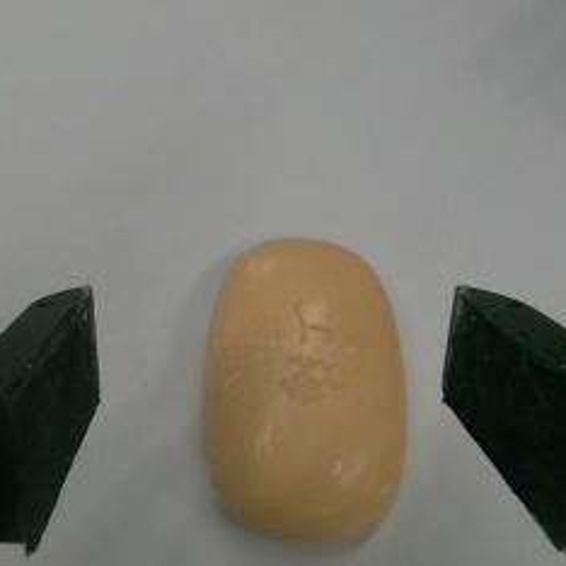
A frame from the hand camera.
1. Give your best guess for how wide the soap bar at [305, 417] is. Answer in mm.
55
2. How long is the soap bar at [305, 417] (mm)?
88
